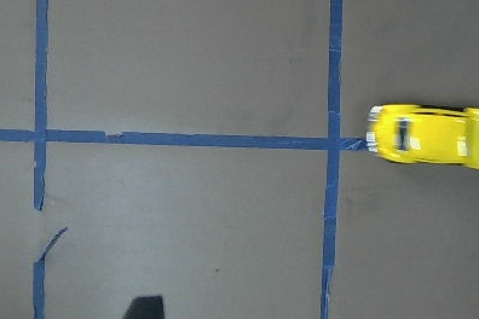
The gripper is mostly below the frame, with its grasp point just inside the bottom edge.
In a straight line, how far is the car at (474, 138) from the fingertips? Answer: ~29.9 centimetres.
